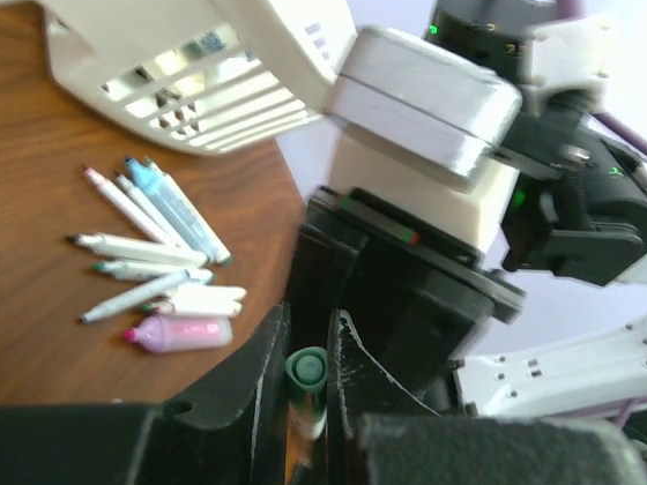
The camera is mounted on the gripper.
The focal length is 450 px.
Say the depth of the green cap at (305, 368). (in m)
About 0.114m
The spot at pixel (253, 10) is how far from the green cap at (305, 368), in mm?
About 195mm
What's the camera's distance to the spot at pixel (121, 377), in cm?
About 26.3cm
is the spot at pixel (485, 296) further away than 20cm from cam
No
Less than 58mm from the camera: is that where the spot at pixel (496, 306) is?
No
